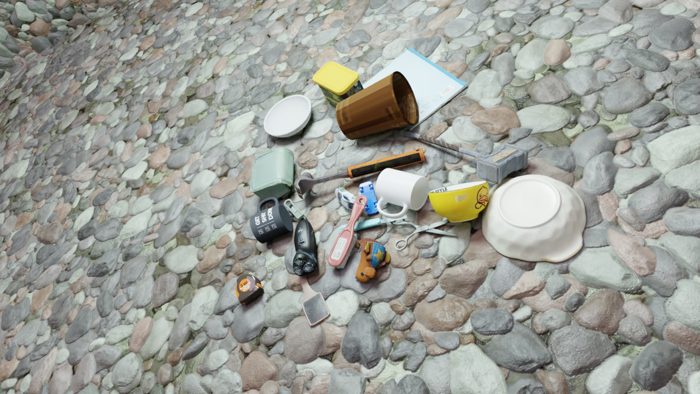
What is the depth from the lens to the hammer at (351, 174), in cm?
116.5
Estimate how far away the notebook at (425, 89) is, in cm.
130.6
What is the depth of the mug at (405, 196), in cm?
107.8
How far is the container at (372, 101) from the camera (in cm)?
122.2
